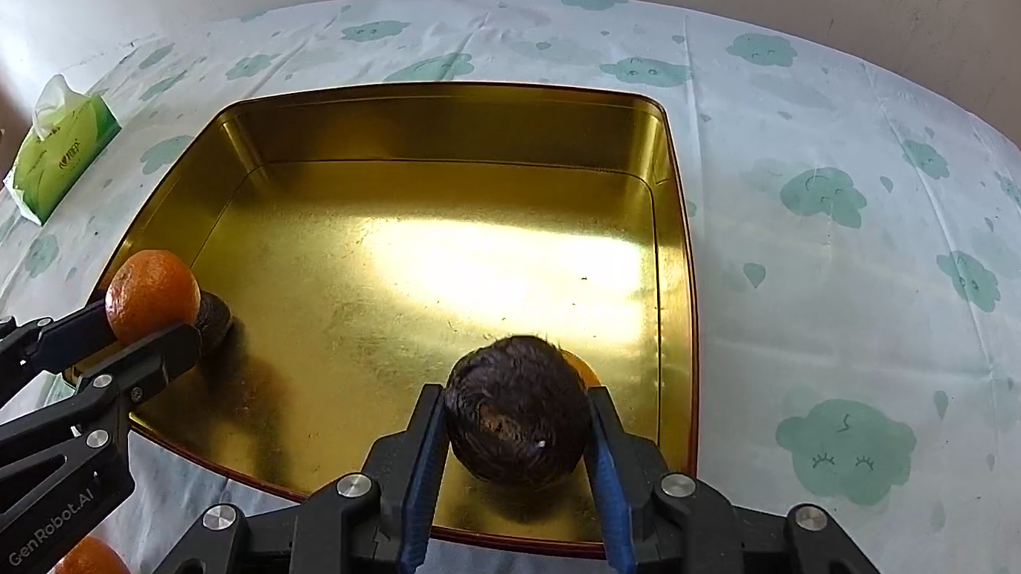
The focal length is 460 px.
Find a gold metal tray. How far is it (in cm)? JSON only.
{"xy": [373, 235], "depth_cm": 20.9}
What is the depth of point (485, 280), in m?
0.192
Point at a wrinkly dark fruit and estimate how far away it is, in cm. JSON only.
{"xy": [518, 409], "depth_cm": 10.3}
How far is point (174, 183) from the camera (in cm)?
18.2
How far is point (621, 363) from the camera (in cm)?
16.6
